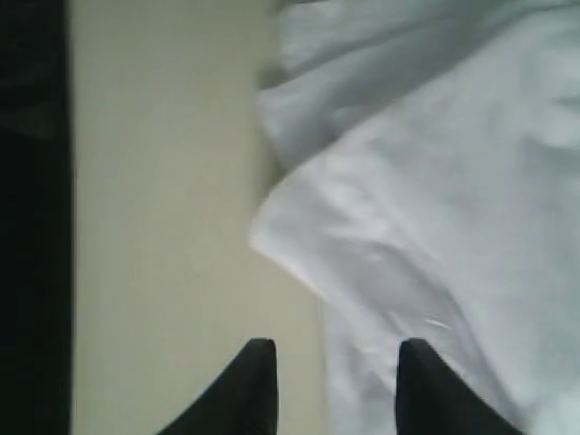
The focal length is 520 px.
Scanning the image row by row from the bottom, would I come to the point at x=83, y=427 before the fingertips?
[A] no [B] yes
[B]

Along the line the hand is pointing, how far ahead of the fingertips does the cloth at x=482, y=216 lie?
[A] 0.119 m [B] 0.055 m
[A]

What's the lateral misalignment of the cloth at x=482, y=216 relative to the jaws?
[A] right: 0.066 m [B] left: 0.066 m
[A]

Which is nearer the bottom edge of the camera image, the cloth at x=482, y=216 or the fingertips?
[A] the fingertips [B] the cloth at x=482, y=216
[A]

